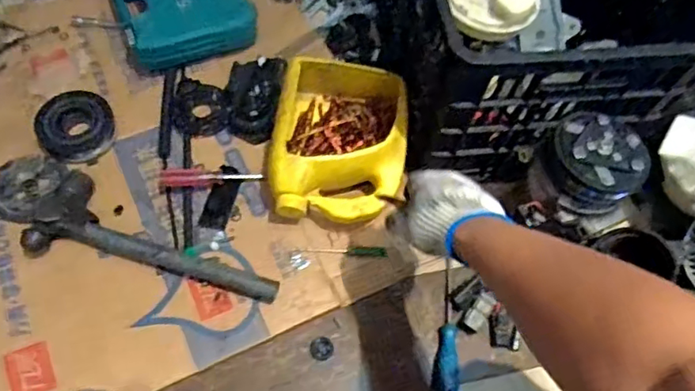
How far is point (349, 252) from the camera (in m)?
0.761
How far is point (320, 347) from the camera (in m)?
0.714
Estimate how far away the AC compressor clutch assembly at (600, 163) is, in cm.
67.2
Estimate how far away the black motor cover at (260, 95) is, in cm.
82.4
